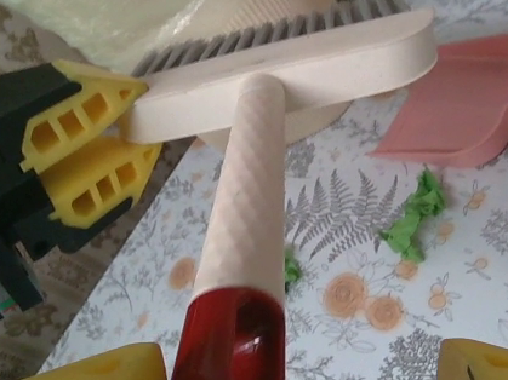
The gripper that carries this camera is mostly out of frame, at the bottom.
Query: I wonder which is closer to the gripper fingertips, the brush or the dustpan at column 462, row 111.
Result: The brush
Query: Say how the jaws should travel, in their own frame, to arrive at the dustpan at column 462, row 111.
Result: Right: 6.1 inches, down: 2.0 inches, forward: 13.8 inches
